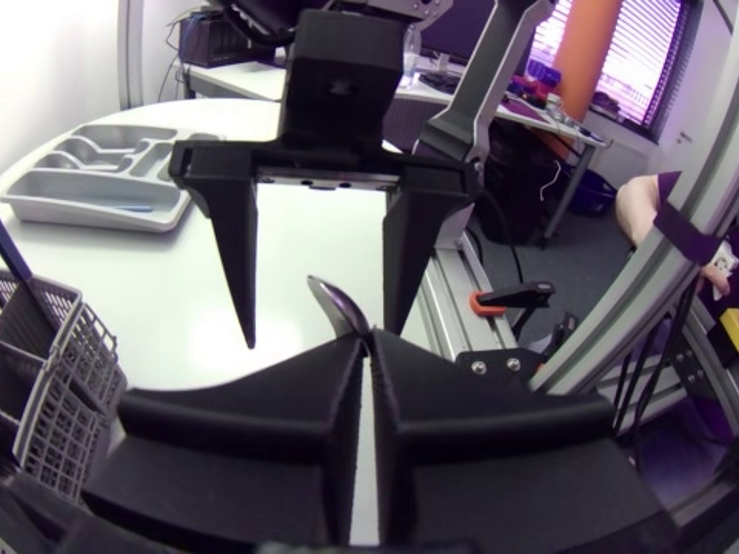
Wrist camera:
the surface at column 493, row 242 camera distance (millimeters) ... 1883
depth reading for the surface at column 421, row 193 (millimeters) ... 161
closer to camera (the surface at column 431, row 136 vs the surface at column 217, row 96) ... surface at column 431, row 136
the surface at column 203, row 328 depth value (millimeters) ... 327
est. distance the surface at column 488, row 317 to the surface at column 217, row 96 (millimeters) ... 1189
